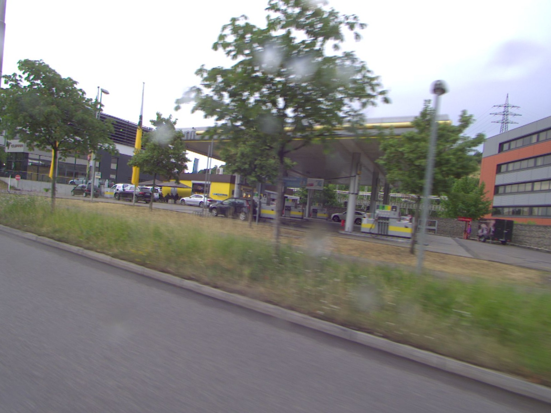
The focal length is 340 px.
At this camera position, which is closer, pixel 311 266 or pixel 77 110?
pixel 311 266

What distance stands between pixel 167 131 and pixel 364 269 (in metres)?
17.7

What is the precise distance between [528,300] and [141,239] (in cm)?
774

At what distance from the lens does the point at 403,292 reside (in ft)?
20.0

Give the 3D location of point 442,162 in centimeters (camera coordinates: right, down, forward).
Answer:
(600, -152, 1271)

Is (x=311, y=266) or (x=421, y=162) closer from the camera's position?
(x=311, y=266)

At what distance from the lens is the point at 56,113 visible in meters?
10.3

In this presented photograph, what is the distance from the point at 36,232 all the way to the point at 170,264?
5.31 m

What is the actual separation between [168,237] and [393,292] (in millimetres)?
5037

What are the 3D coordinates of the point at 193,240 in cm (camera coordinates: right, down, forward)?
(-190, 75, 767)

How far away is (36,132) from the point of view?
437 inches

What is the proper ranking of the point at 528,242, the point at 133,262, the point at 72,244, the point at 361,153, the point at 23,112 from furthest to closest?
1. the point at 528,242
2. the point at 361,153
3. the point at 23,112
4. the point at 72,244
5. the point at 133,262

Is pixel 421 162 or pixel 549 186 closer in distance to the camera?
pixel 421 162

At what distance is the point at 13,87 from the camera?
1137 centimetres

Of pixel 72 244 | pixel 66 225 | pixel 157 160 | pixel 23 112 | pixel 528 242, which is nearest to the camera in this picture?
pixel 72 244

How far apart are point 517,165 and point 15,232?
257 feet

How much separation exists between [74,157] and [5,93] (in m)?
3.33

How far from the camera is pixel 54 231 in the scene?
9.32 m

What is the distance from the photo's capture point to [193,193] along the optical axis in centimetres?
4501

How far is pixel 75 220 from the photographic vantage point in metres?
9.57

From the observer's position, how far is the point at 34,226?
9.76 metres

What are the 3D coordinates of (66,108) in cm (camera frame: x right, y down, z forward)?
(-705, -318, 1114)

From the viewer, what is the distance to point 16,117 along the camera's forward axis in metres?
10.6
